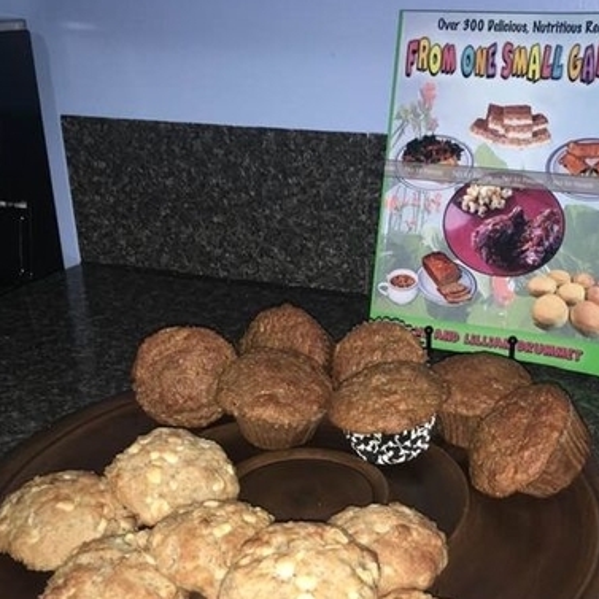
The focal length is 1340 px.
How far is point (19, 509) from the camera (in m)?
0.827
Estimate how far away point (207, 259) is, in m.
1.214
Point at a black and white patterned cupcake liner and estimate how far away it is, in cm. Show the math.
Pixel: (393, 444)
Edge pixels: (353, 448), (429, 439)
Size in pixels = √((429 − 353)² + (448 − 439)²) = 77 px
Actual size ≈ 5.2 cm
Distance from the camera = focal length × actual size / size in pixels = 1340 × 5.2 / 77 = 90.5 cm
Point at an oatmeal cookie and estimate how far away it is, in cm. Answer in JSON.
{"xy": [56, 518], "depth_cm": 81.8}
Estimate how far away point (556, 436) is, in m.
0.854
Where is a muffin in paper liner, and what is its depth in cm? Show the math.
Pixel: (388, 410)
Edge pixels: (343, 431), (445, 383)
Size in pixels = √((445 − 343)² + (431 − 383)²) = 113 px
Actual size ≈ 7.5 cm
Distance from the camera = focal length × actual size / size in pixels = 1340 × 7.5 / 113 = 88.9 cm
